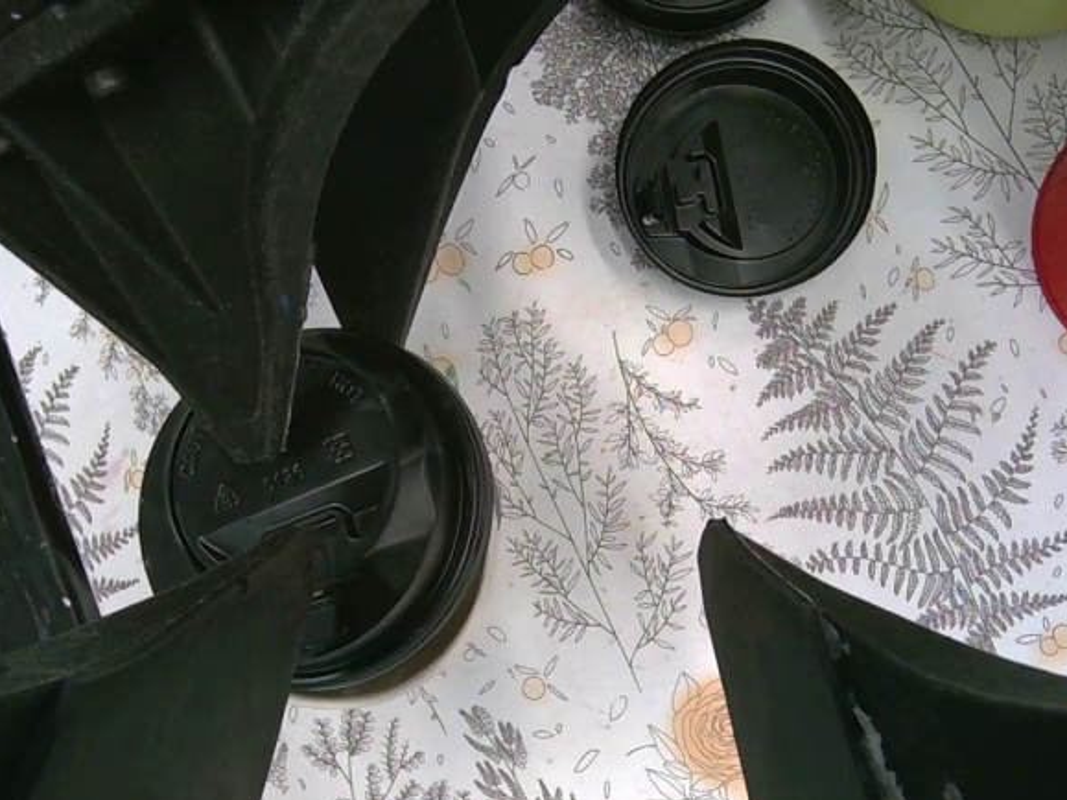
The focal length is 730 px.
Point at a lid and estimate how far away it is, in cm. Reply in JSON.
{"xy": [747, 148], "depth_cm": 26.9}
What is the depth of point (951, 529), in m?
0.265
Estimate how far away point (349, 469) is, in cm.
16.5
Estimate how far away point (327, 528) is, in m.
0.165
